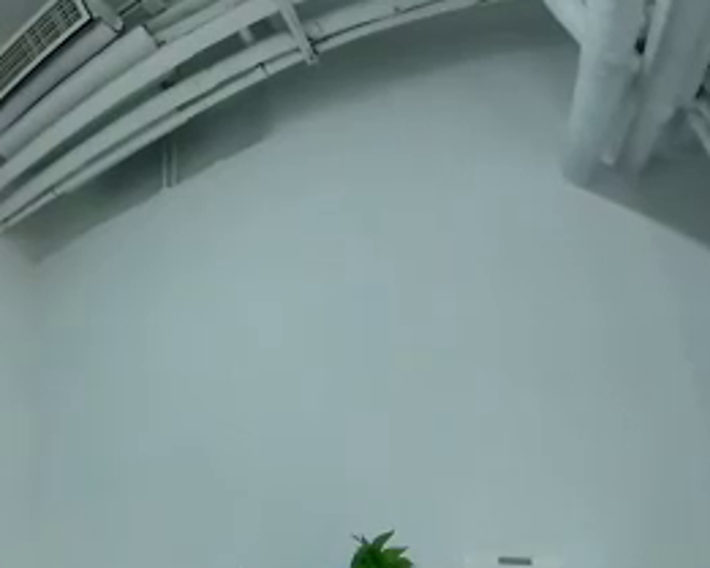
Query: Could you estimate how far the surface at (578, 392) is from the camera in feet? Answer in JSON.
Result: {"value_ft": 4.0}
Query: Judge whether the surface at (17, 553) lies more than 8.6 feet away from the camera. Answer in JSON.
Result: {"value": false}
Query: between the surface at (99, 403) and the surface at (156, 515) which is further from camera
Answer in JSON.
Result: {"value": "surface at (99, 403)"}
